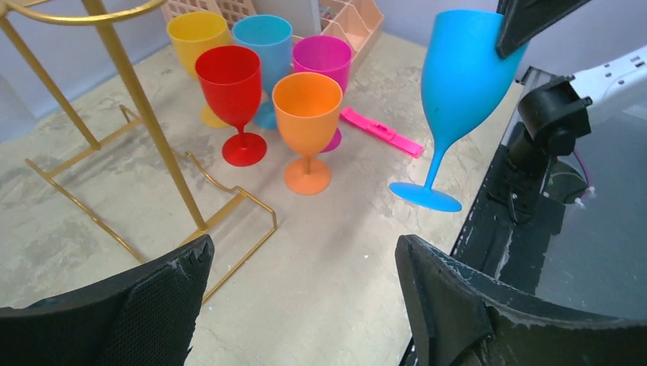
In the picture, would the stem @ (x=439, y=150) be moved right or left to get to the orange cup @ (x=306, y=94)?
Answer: left
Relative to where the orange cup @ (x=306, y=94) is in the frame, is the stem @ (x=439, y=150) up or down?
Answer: down
